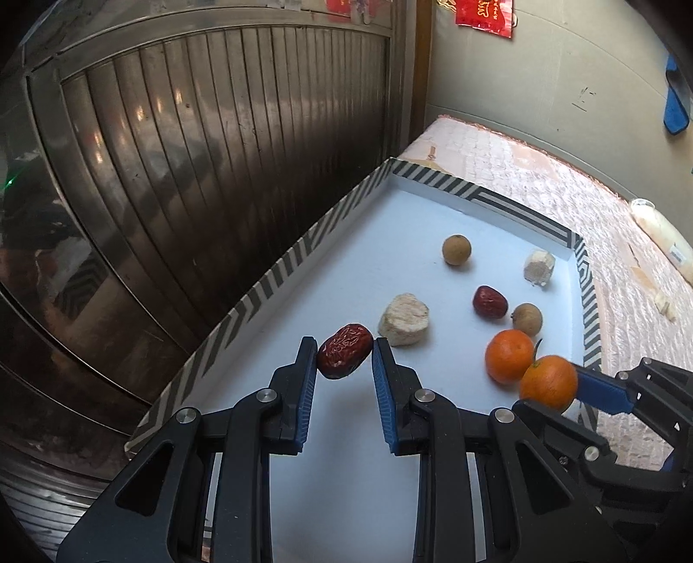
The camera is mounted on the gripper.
If the wrinkled red date at (342, 352) is dragged toward the orange at (511, 348), which side of the wrinkled red date at (342, 352) trails, right or left? Left
If a vertical line swept across the image from right to left, which would it hit last: the wrinkled red date at (342, 352) or the orange at (511, 348)? The wrinkled red date
